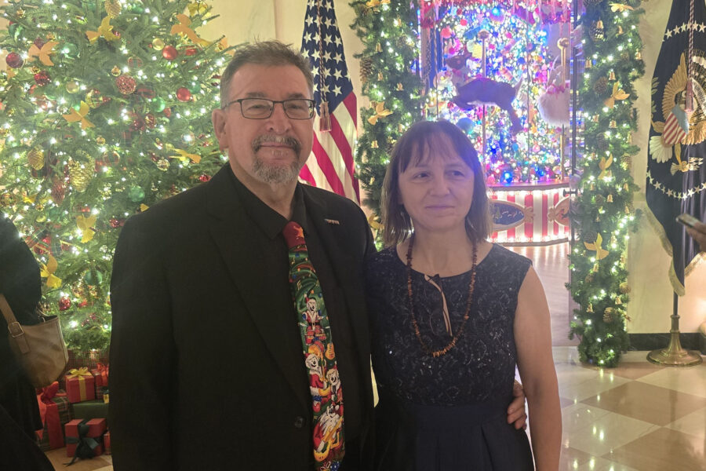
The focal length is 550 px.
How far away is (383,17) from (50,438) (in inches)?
178

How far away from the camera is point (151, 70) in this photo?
3510 millimetres

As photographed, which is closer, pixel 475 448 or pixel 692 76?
pixel 475 448

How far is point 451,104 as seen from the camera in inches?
372

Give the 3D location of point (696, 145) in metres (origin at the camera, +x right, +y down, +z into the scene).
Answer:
(2.98, -0.78, 4.78)

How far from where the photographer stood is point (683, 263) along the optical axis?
4.92 m

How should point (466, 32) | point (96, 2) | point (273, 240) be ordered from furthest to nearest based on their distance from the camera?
point (466, 32) > point (96, 2) > point (273, 240)

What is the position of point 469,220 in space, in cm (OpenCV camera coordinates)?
(41, -5, 192)

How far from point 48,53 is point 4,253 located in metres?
1.84

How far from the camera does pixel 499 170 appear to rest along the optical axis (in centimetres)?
1004

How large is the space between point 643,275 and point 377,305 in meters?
4.45

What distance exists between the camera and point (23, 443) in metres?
1.28

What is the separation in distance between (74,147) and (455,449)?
297cm

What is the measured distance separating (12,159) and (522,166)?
8269mm

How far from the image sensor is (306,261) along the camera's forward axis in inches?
64.0

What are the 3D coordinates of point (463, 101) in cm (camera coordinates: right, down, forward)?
(188, -226, 933)

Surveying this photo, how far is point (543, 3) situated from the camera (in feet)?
29.9

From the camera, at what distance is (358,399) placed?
1.69 metres

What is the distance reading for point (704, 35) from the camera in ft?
15.4

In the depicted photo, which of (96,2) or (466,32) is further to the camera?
(466,32)

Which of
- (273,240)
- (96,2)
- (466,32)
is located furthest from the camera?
(466,32)

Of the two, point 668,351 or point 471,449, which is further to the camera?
point 668,351

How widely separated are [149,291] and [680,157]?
192 inches
